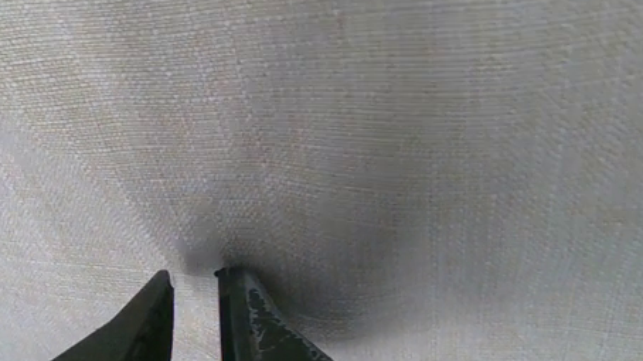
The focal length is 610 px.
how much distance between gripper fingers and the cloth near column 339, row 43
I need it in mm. 69 mm
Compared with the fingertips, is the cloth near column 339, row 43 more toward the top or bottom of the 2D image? top
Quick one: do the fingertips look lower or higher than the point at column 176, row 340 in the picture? higher
